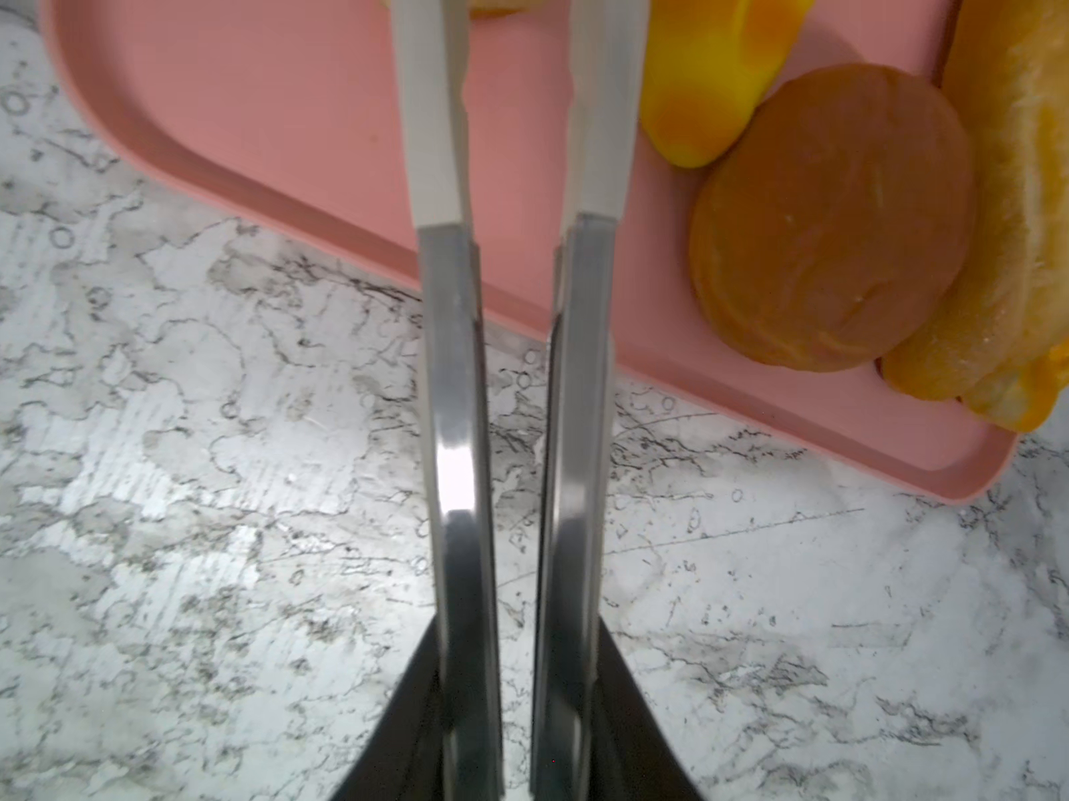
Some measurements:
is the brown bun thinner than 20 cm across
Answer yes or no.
yes

